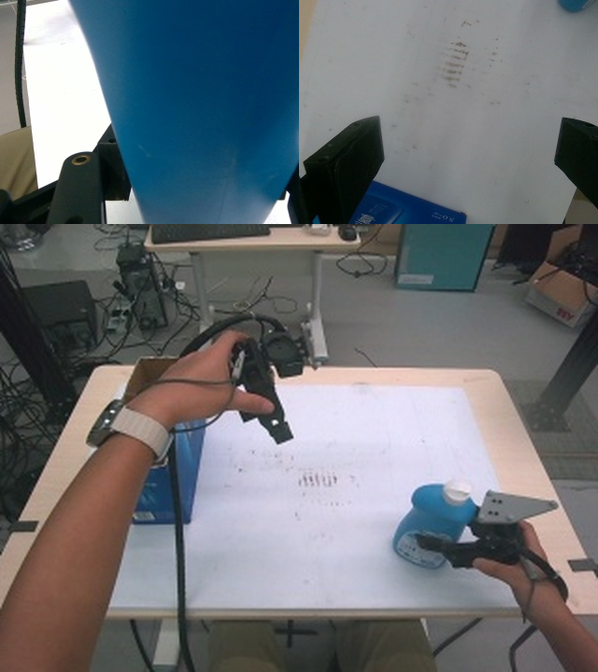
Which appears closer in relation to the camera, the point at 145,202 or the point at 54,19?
the point at 145,202

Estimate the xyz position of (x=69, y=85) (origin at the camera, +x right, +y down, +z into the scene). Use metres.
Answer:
(-0.102, -0.034, 0.273)

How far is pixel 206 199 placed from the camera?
0.199 ft

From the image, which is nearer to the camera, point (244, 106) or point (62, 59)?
point (244, 106)

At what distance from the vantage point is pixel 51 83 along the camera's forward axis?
10.97 inches

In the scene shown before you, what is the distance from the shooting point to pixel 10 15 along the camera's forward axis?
2.436 meters

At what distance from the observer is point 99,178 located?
2.61 inches

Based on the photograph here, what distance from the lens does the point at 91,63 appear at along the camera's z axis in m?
0.310

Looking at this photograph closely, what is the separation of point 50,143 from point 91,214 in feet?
0.562

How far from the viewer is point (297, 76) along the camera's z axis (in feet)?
0.119

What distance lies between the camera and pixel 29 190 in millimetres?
369

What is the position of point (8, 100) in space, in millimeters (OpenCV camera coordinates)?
(-852, -71, 1319)

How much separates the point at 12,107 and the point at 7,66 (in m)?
0.537

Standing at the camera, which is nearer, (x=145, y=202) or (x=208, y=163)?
(x=208, y=163)

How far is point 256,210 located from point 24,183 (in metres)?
0.398

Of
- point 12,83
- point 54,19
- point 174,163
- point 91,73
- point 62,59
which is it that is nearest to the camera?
point 174,163

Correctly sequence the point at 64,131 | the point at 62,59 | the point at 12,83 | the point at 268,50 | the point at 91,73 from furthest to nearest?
the point at 12,83 > the point at 62,59 > the point at 91,73 > the point at 64,131 > the point at 268,50

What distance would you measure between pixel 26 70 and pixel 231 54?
33.8cm

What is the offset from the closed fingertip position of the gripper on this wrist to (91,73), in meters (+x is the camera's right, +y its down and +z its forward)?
(-0.099, -0.058, 0.176)

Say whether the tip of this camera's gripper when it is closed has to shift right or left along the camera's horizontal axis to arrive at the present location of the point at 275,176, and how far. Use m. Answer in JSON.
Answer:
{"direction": "right", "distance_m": 0.019}

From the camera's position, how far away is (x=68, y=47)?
0.354 metres

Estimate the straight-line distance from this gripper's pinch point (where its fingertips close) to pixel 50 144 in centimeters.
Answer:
14.8

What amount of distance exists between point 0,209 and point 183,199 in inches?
2.03

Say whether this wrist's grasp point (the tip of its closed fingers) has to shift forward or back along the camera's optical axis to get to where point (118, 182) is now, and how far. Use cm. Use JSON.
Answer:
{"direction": "back", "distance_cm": 2.9}

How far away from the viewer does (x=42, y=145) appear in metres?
0.204

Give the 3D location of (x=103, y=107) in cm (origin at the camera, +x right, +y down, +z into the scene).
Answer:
(-5.0, -0.5, 23.5)
